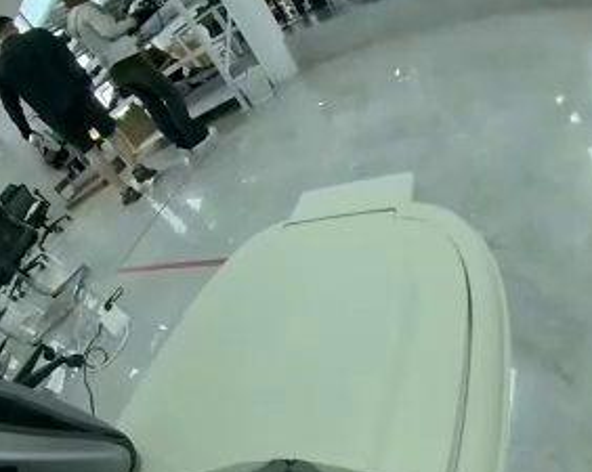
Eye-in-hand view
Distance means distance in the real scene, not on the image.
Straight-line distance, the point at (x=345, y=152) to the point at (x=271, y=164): 0.39 meters.
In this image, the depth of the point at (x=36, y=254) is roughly 3.37 meters.
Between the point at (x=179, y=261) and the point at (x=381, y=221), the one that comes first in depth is the point at (x=381, y=221).
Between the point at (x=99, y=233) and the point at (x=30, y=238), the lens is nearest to the point at (x=30, y=238).
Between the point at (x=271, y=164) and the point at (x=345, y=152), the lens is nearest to the point at (x=345, y=152).
